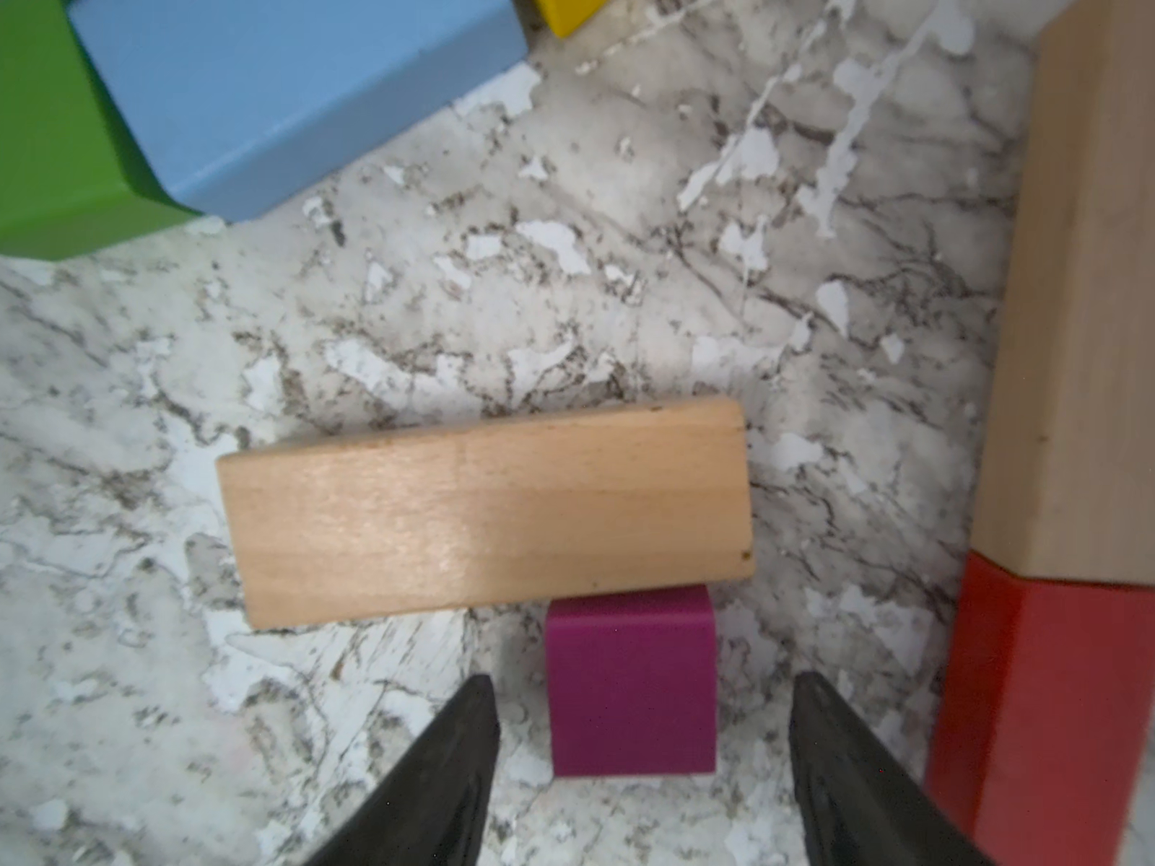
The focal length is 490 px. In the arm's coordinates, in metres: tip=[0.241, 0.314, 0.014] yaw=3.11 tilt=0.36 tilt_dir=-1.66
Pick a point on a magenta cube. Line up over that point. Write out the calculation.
Magenta cube: at (632, 719)
Going straight down, the gripper lands at: (633, 706)
Error right in the picture ≈ 0.000 m
Error up in the picture ≈ 0.003 m
Picture right, in the arm's axes = (cos(yaw), sin(yaw)) = (cos(3.11), sin(3.11)) = (-1.000, 0.032)
Picture up, in the arm's axes = (-sin(yaw), cos(yaw)) = (-0.032, -1.000)
Move = error right × picture right + error up × picture up = 0.000 × (-1.000, 0.032) + 0.003 × (-0.032, -1.000) = (0.000, -0.003) m
Target = tip + move = (0.241, 0.314) + (0.000, -0.003) = (0.241, 0.311) m
Length of the move = √(0.000² + (-0.003)²) = 0.003 m
Lined up before moving (within 0.02 m)? 0.003 < 0.02, so yes
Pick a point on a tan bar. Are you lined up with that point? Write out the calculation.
Tan bar: at (486, 509)
Going straight down, the gripper lands at: (633, 706)
Error right in the picture ≈ -0.025 m
Error up in the picture ≈ 0.039 m
Picture right, in the arm's axes = (cos(yaw), sin(yaw)) = (cos(3.11), sin(3.11)) = (-1.000, 0.032)
Picture up, in the arm's axes = (-sin(yaw), cos(yaw)) = (-0.032, -1.000)
Move = error right × picture right + error up × picture up = -0.025 × (-1.000, 0.032) + 0.039 × (-0.032, -1.000) = (0.024, -0.040) m
Target = tip + move = (0.241, 0.314) + (0.024, -0.040) = (0.265, 0.274) m
Length of the move = √(0.024² + (-0.040)²) = 0.047 m
Lined up (within 0.02 m)? 0.047 ≥ 0.02, so no
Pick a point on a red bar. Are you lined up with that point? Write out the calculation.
Red bar: at (1044, 703)
Going straight down, the gripper lands at: (633, 706)
Error right in the picture ≈ 0.074 m
Error up in the picture ≈ 0.006 m
Picture right, in the arm's axes = (cos(yaw), sin(yaw)) = (cos(3.11), sin(3.11)) = (-1.000, 0.032)
Picture up, in the arm's axes = (-sin(yaw), cos(yaw)) = (-0.032, -1.000)
Move = error right × picture right + error up × picture up = 0.074 × (-1.000, 0.032) + 0.006 × (-0.032, -1.000) = (-0.074, -0.004) m
Target = tip + move = (0.241, 0.314) + (-0.074, -0.004) = (0.167, 0.310) m
Length of the move = √((-0.074)² + (-0.004)²) = 0.074 m
Lined up (within 0.02 m)? 0.074 ≥ 0.02, so no
